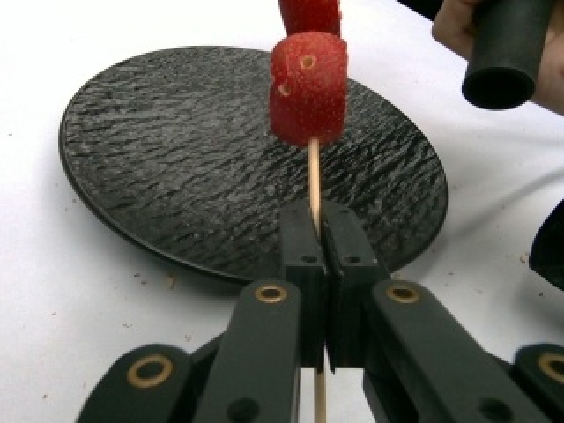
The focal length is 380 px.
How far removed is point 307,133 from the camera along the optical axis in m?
0.110

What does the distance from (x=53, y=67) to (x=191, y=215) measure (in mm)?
174

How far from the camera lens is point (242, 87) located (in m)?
0.260

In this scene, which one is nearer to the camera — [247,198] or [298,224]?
[298,224]

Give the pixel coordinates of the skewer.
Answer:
(312, 182)

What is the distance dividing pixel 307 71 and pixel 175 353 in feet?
0.244

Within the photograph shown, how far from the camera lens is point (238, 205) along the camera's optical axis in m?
0.184

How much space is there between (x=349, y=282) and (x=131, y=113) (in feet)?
0.585

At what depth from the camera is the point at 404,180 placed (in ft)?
0.713

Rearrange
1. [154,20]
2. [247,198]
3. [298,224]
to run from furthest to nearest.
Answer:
1. [154,20]
2. [247,198]
3. [298,224]

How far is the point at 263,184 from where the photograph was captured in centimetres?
20.1

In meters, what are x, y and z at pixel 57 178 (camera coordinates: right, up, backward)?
(-0.111, 0.016, -0.184)

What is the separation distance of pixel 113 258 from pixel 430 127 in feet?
0.839

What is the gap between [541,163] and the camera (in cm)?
30.5

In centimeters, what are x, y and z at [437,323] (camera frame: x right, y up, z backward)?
(2.5, -1.8, -6.2)

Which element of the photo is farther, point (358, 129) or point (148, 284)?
point (358, 129)

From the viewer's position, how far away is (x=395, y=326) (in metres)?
0.062

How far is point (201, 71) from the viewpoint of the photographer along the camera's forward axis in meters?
0.256
